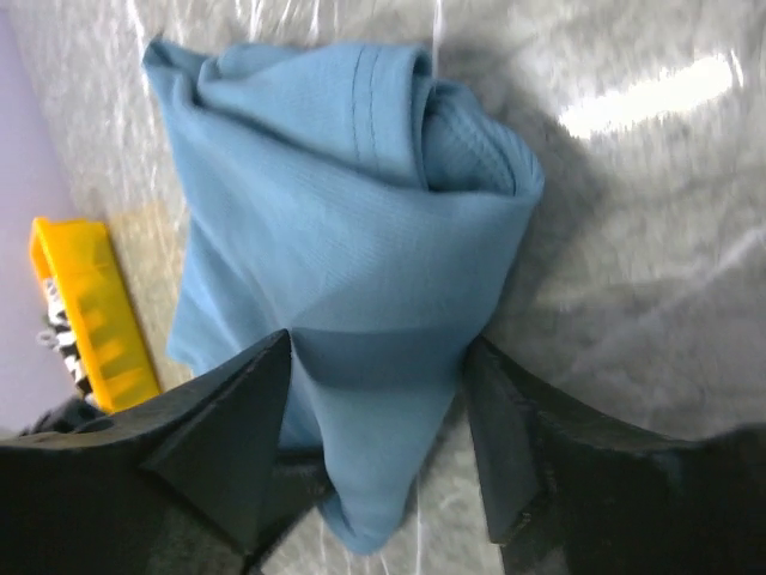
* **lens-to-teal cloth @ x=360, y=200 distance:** 0.113 m.
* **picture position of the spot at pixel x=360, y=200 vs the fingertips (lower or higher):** Higher.
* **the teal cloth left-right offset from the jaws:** 0.002 m to the left.
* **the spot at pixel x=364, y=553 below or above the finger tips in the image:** Below.
